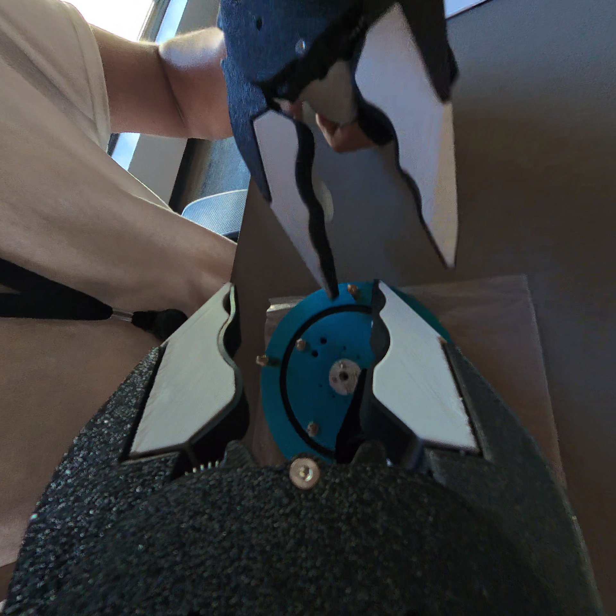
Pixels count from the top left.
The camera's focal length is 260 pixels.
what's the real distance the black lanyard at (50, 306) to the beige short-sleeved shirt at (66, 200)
0.085 m
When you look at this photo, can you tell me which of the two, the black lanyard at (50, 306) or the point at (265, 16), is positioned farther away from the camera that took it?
the black lanyard at (50, 306)
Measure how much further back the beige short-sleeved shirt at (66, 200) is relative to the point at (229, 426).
0.129 m
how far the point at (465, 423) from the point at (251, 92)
0.168 m
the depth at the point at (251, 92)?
0.132 m
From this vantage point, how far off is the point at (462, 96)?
0.207 m
